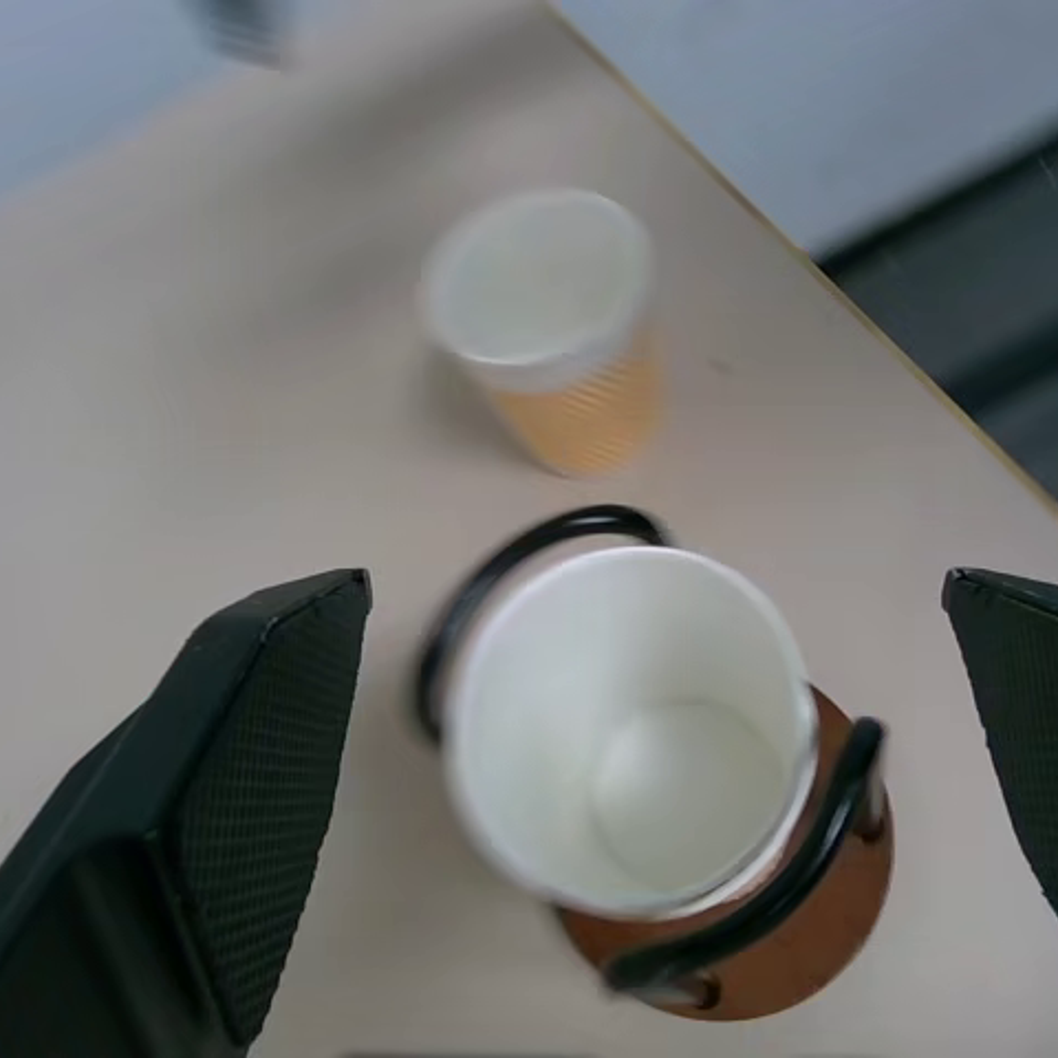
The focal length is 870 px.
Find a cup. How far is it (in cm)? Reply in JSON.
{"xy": [541, 281], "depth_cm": 27.8}
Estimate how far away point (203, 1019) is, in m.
0.066
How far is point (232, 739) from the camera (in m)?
0.067
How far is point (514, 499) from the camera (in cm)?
32.8
